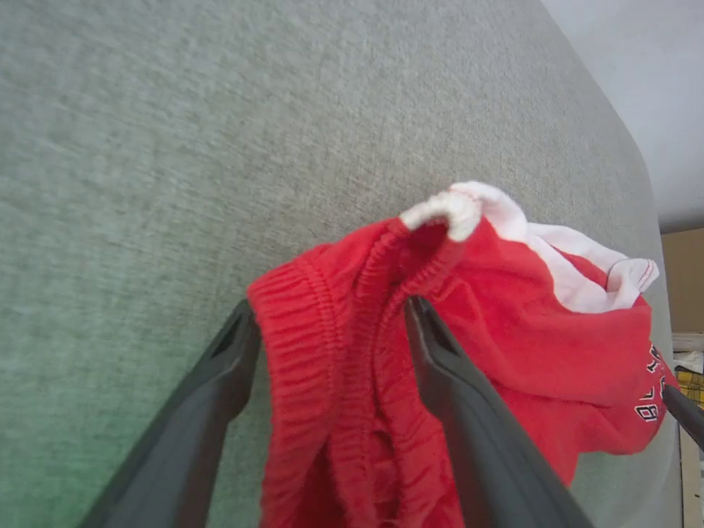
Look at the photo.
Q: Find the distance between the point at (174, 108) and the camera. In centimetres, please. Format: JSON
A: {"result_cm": 9.1}
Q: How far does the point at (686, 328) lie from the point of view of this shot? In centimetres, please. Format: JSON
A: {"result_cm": 82.1}
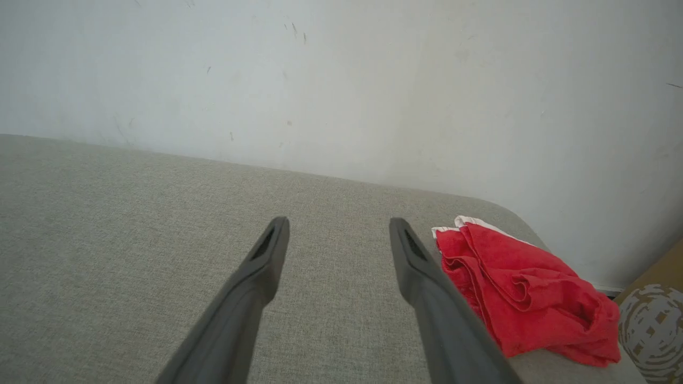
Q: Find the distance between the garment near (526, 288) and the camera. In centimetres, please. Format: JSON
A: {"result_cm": 22.2}
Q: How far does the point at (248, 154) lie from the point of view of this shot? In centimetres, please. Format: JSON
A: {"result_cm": 56.1}
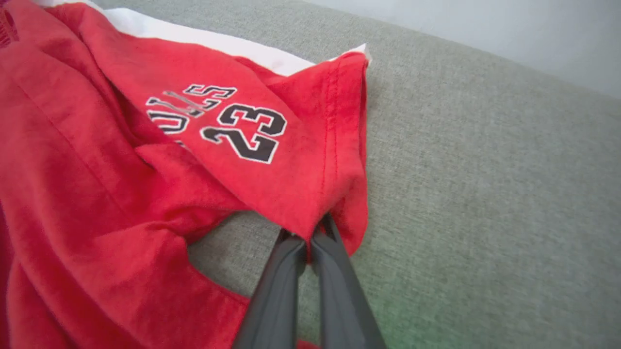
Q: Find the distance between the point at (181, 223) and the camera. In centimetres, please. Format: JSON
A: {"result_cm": 10.4}
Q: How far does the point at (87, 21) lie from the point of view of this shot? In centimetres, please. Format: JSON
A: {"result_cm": 15.6}
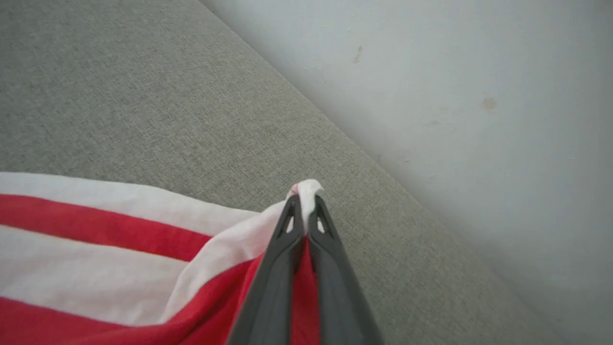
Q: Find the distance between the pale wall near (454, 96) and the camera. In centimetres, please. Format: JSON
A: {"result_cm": 19.3}
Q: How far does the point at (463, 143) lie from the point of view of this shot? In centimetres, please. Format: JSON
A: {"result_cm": 21.3}
